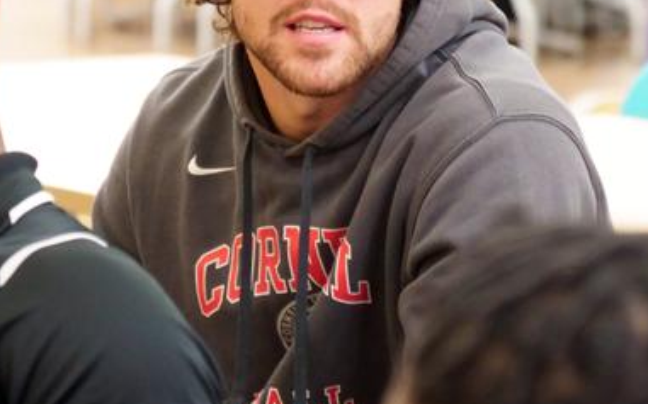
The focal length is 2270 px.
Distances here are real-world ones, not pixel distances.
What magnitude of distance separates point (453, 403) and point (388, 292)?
1260 mm

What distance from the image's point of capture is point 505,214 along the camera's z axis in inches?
88.7

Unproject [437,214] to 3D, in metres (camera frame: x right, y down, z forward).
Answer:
(0.11, 0.01, 2.30)

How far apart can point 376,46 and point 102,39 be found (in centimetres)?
751

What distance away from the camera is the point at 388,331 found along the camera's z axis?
2.40m

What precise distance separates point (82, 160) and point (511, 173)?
1.15 m

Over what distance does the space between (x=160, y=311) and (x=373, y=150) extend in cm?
84

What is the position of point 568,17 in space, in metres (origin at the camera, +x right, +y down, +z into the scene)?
(1.08, -0.81, 10.06)

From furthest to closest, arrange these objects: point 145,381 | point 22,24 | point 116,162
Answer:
point 22,24 → point 116,162 → point 145,381

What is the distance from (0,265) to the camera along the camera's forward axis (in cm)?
174

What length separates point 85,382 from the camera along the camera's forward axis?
1625 mm

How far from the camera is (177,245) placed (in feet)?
8.79

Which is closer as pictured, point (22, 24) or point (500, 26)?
point (500, 26)

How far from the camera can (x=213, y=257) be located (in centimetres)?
262

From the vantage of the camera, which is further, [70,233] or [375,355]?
[375,355]

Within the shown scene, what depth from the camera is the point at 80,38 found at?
9915 mm

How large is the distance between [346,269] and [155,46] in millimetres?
7302

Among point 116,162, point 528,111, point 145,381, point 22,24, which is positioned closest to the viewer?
point 145,381

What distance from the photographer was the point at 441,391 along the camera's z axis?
45.0 inches

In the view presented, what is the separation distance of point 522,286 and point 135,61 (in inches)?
133

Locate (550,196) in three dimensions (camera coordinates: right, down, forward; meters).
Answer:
(0.23, -0.01, 2.30)

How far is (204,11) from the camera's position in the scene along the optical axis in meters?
9.53

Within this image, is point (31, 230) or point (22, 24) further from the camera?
point (22, 24)
